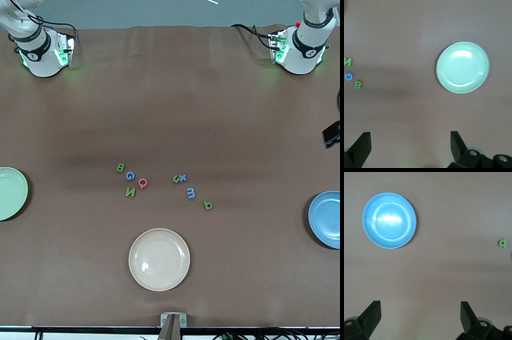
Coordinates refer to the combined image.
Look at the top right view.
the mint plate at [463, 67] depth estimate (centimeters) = 54.6
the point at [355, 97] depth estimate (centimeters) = 56.5
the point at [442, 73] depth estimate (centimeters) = 54.7
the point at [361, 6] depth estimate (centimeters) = 48.7
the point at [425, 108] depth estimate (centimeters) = 58.5
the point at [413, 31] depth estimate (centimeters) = 51.3
